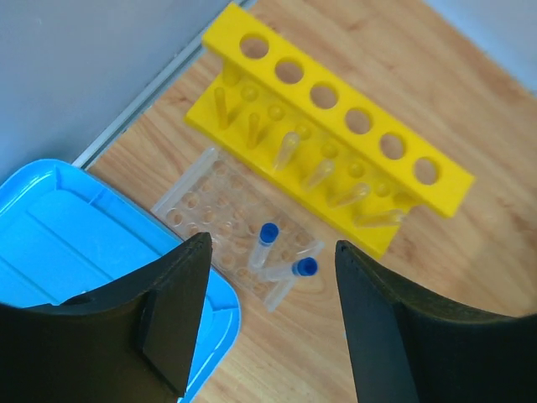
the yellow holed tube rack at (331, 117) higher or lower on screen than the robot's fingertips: Higher
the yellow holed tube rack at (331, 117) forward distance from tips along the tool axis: 5 inches
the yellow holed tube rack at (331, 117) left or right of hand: Right
